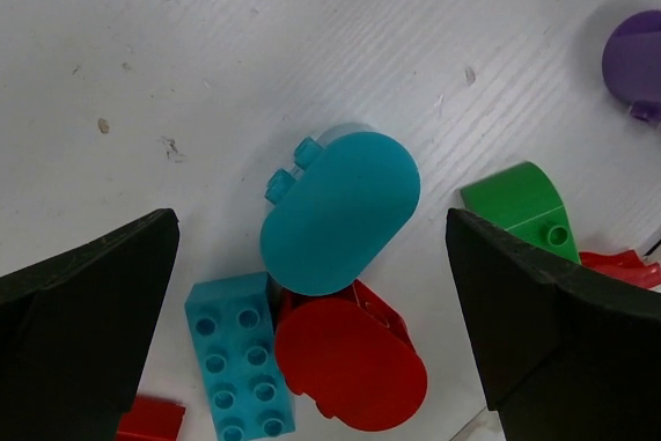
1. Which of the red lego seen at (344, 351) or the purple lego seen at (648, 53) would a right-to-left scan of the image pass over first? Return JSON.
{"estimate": "the purple lego"}
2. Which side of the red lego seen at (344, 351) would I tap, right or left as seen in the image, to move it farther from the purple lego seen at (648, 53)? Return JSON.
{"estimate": "right"}
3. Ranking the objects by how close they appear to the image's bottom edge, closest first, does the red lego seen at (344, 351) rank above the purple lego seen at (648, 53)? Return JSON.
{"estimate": "yes"}
